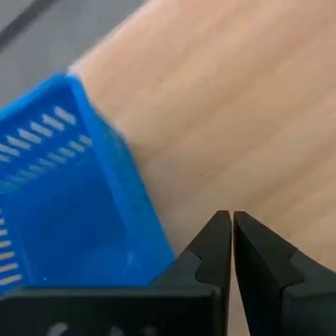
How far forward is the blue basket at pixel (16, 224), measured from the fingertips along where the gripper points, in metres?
0.077 metres from the fingertips.
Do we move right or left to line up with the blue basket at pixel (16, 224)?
Left, that's it.
